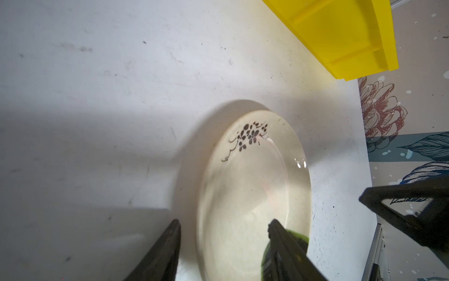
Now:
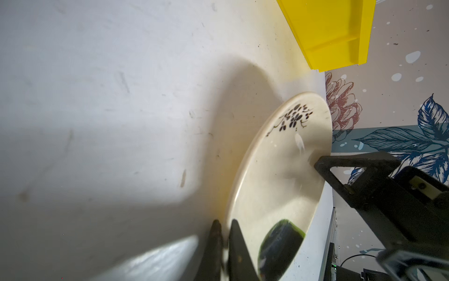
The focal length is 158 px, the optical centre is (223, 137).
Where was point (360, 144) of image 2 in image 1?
[409, 152]
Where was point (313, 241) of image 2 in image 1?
[347, 260]
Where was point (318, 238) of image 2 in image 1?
[355, 257]
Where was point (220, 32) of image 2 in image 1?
[236, 79]
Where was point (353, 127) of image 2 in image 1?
[397, 133]
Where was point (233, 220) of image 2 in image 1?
moved
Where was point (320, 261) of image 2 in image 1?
out of view
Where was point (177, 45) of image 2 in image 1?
[205, 100]
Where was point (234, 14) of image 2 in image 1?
[248, 60]
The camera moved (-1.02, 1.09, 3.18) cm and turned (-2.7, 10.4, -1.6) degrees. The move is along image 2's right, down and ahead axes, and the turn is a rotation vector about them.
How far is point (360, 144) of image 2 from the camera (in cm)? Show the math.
In image 1: (409, 152)
Lens distortion: small
Corrected for the turn = (409, 152) rotated by (2.7, -10.4, 1.6) degrees = (351, 147)
Shift in x = 351 - 360 = -9 px, too small to triangulate
Estimated depth ≈ 59.3 cm
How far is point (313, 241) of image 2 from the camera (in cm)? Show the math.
In image 1: (347, 260)
Lens distortion: small, but non-square pixels can throw off triangulation
Estimated depth ≈ 31.3 cm
